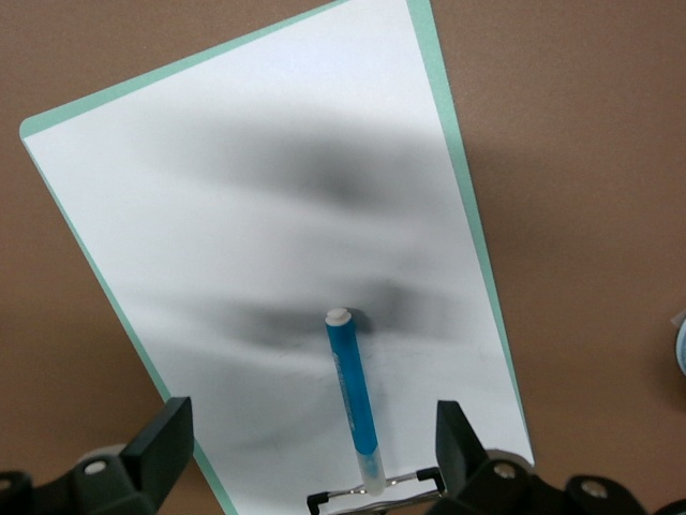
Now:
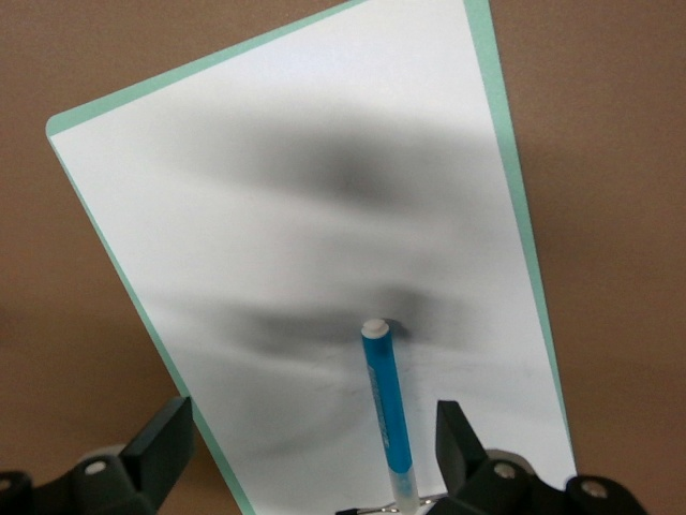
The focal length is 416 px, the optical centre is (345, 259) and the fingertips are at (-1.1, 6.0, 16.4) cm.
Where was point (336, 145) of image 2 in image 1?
[299, 145]
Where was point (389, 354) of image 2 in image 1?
[352, 341]
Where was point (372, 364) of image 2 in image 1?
[336, 351]
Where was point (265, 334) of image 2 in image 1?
[239, 327]
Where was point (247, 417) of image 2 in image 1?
[223, 410]
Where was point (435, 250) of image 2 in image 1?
[401, 244]
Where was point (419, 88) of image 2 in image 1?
[373, 92]
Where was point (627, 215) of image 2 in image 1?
[566, 208]
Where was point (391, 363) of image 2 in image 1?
[354, 349]
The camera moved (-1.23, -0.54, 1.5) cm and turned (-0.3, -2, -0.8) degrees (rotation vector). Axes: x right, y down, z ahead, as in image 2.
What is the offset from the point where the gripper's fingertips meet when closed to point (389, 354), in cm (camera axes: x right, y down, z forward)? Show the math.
Same point in image 1: (352, 341)
Lens distortion: small
Without the rotation = (352, 341) rotated by (0.3, 2, 0.8) degrees = (365, 339)
Parallax in x = 365 − 389 = -24 px
Pixels from centre = 365 − 345 = 20 px
Depth = (focal length × move right − pixels from centre × move ahead) / parallax = (416 × (-1.23) − 20 × 1.5) / (-24) = (-511.68 − 30) / (-24) = -541.68 / (-24) = 22.6 cm
Right of the camera = (x − centre x) × depth / focal length = (389 − 345) × 22.6 / 416 = 2.4 cm
Down from the camera = (y − centre y) × depth / focal length = (354 − 259) × 22.6 / 416 = 5.2 cm
Offset = (right, down, depth) − fingertips = (2.4, 5.2, 22.6) − (-1.1, 6.0, 16.4) = (3.5, -0.8, 6.2) cm
Would closing now pinch that exact spot? no
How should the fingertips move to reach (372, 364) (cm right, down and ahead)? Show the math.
Same point in image 1: (336, 351)
Lens distortion: small
Without the rotation = (336, 351) rotated by (0.3, 2, 0.8) degrees = (349, 349)
Parallax in x = 349 − 372 = -23 px
Pixels from centre = 349 − 345 = 4 px
Depth = (focal length × move right − pixels from centre × move ahead) / parallax = (416 × (-1.23) − 4 × 1.5) / (-23) = (-511.68 − 6) / (-23) = -517.68 / (-23) = 22.5 cm
Right of the camera = (x − centre x) × depth / focal length = (372 − 345) × 22.5 / 416 = 1.5 cm
Down from the camera = (y − centre y) × depth / focal length = (364 − 259) × 22.5 / 416 = 5.7 cm
Offset = (right, down, depth) − fingertips = (1.5, 5.7, 22.5) − (-1.1, 6.0, 16.4) = (2.6, -0.3, 6.1) cm
Would closing now pinch that exact spot? no
